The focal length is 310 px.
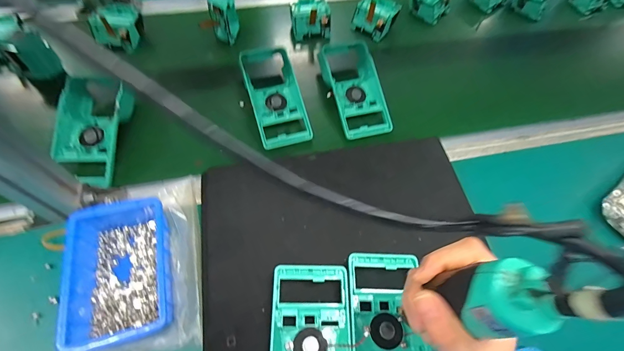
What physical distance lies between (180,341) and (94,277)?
0.421 feet

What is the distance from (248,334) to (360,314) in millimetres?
121

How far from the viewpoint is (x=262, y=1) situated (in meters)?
0.670

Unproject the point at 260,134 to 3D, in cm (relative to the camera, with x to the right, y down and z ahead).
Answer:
(-7.9, -6.3, 47.6)

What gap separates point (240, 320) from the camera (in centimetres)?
33.2

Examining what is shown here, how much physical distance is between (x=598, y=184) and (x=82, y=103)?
2.646 ft

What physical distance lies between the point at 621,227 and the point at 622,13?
0.674m

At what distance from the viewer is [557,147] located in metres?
0.507

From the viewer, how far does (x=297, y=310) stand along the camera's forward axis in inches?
12.82

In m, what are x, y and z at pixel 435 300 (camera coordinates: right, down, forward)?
(0.077, 0.078, 0.192)

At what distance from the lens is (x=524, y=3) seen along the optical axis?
676 mm

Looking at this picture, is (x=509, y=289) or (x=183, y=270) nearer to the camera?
(x=509, y=289)

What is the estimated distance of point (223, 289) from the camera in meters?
0.340

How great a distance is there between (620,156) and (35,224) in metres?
0.864

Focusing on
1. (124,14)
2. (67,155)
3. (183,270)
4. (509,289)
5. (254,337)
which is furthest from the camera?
(124,14)

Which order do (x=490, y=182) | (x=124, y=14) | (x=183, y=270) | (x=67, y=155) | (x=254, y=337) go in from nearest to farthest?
(x=254, y=337)
(x=183, y=270)
(x=67, y=155)
(x=490, y=182)
(x=124, y=14)

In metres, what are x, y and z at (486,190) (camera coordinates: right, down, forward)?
(0.273, 0.024, 0.482)

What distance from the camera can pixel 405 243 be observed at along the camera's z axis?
383 millimetres

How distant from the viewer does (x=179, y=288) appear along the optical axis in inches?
14.35

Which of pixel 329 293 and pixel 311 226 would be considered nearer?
pixel 329 293

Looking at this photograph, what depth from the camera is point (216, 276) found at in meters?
0.343

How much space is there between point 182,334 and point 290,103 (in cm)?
35.3
